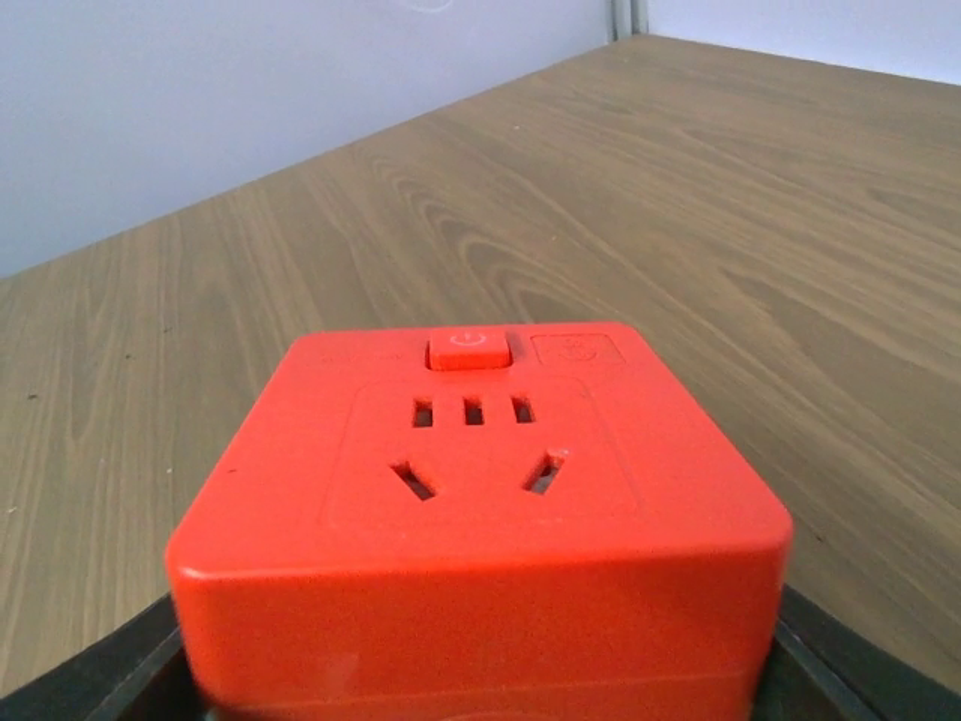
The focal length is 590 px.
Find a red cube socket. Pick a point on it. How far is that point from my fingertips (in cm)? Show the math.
Where the fingertips would meet: pixel (485, 564), depth ≈ 9.6 cm
Red cube socket: pixel (481, 496), depth ≈ 5.8 cm
Forward = object depth - fingertip depth = 5.8 - 9.6 = -3.8 cm
Right of the fingertips ≈ -0.1 cm
Down from the fingertips ≈ -2.0 cm
Straight-line distance = √(forward² + right² + down²) = √((-3.8)² + (-0.1)² + (-2.0)²) = 4.3 cm
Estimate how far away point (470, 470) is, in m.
0.062
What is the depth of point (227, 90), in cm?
46.8
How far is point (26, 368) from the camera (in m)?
0.320
